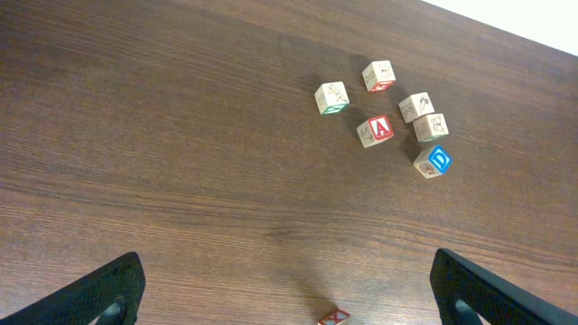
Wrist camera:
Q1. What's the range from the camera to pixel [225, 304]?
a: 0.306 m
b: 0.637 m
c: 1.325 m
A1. a: 0.306 m

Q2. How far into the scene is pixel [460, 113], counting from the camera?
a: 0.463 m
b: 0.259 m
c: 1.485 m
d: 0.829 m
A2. a: 0.463 m

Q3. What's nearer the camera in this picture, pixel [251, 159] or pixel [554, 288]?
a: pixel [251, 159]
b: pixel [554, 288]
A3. a: pixel [251, 159]

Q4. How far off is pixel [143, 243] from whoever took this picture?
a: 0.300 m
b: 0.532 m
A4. a: 0.300 m

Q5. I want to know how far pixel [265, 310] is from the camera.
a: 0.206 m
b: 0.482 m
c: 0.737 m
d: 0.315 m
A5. d: 0.315 m

